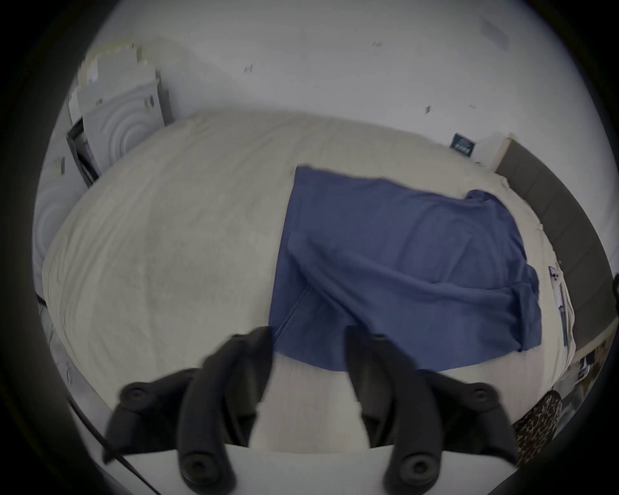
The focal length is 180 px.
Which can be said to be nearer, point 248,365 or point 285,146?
point 248,365

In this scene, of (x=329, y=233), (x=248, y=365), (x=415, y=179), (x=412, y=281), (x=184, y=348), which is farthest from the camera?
(x=415, y=179)

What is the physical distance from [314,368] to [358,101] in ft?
3.526

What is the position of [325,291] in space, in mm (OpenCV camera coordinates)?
(17, 48, 199)

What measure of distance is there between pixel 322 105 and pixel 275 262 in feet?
3.128

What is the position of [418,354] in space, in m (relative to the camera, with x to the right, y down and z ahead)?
(0.112, 0.110, 0.147)

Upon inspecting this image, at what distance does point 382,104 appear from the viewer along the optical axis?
709mm

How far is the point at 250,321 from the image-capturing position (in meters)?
0.175

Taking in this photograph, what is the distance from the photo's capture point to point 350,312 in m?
0.174

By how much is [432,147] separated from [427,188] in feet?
1.662

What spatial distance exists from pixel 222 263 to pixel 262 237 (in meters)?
0.062

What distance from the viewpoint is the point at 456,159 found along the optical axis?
0.615 meters

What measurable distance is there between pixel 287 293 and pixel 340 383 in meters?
0.111

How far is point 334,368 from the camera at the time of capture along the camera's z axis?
0.152 metres

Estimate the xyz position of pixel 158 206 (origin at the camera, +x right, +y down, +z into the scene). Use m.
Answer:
(-0.287, -0.079, 0.264)

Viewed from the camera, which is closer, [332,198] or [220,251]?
[220,251]

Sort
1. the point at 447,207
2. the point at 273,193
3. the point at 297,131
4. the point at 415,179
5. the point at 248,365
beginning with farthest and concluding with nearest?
1. the point at 297,131
2. the point at 415,179
3. the point at 447,207
4. the point at 273,193
5. the point at 248,365

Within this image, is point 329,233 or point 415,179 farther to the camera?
point 415,179

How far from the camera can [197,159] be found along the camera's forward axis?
14.55 inches

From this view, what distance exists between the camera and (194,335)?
0.157 metres

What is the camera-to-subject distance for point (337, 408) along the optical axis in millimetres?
128

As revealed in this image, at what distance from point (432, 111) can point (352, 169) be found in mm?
856

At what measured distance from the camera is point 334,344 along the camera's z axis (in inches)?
6.05
